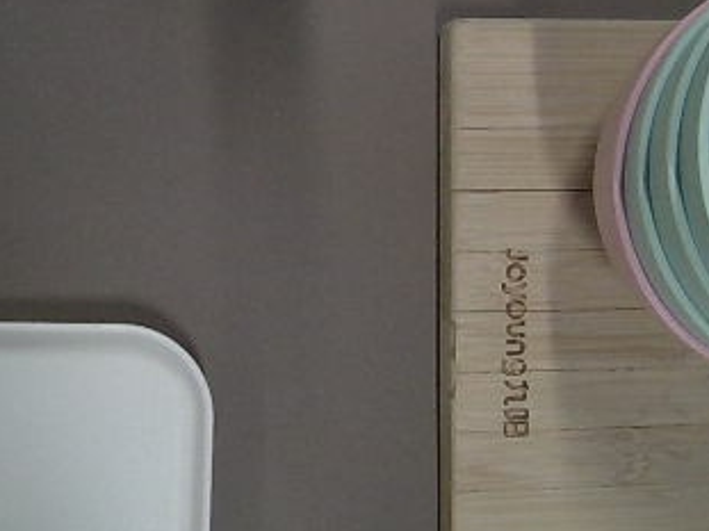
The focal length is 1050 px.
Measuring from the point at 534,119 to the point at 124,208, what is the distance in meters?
0.152

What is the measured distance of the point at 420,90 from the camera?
398mm

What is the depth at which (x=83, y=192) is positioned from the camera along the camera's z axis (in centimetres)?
37.3

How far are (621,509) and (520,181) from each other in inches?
5.08

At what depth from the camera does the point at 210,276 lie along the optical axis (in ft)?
1.259

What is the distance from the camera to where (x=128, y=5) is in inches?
14.72

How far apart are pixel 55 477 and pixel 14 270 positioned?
3.03 inches

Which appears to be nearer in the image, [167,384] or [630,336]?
[167,384]

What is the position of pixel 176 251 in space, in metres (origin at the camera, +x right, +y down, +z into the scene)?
(-0.065, -0.005, 0.381)

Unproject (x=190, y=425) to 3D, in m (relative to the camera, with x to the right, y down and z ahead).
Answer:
(-0.060, 0.059, 0.382)

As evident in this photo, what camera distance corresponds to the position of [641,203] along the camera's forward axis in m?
0.328

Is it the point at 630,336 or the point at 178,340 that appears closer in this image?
the point at 178,340

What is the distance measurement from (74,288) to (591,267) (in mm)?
190

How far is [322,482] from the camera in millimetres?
396

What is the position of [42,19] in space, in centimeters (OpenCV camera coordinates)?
(-11.2, -8.9, 36.7)

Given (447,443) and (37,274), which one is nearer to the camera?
(37,274)

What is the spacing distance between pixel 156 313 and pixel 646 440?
18.9 centimetres

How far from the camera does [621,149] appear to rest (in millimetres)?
340

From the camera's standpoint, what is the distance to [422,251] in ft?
1.315

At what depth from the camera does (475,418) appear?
394 millimetres

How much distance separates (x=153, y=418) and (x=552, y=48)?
19.8 centimetres
